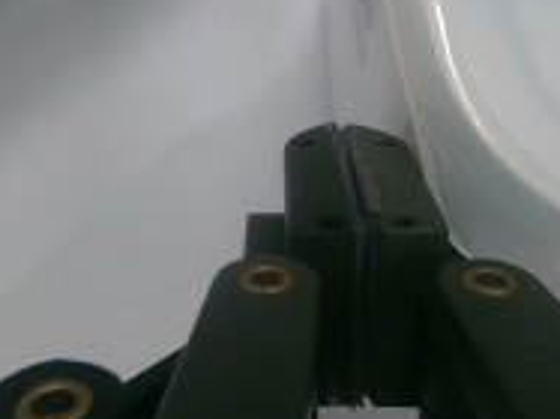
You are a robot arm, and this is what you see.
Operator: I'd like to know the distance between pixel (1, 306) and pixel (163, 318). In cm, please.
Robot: 3.0 centimetres
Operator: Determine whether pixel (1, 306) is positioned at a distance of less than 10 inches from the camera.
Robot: yep
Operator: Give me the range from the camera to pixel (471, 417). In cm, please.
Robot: 7.0 centimetres
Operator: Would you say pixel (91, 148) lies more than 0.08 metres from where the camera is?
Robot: yep
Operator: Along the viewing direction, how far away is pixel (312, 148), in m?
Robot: 0.109 metres
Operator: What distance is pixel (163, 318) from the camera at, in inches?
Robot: 4.9 inches
